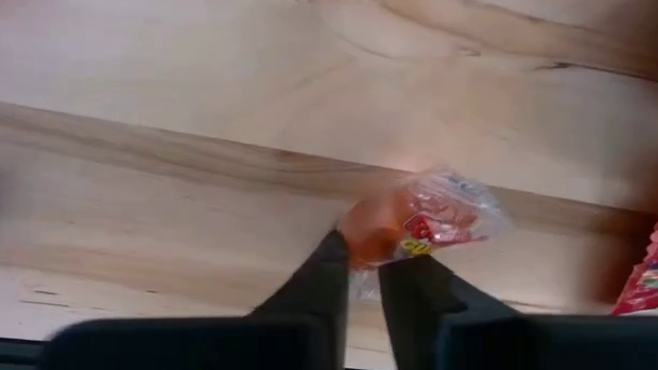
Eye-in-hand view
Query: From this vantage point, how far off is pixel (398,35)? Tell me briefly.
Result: From the viewpoint of this photo, pixel (398,35) is 0.072 m away.
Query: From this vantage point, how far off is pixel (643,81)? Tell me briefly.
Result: From the viewpoint of this photo, pixel (643,81) is 0.078 m away.
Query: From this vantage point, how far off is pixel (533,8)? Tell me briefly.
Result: From the viewpoint of this photo, pixel (533,8) is 0.070 m away.
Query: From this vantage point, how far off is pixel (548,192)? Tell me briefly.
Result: From the viewpoint of this photo, pixel (548,192) is 0.091 m away.
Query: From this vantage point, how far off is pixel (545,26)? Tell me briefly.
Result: From the viewpoint of this photo, pixel (545,26) is 0.071 m away.
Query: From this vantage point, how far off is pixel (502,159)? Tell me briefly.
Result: From the viewpoint of this photo, pixel (502,159) is 0.085 m away.
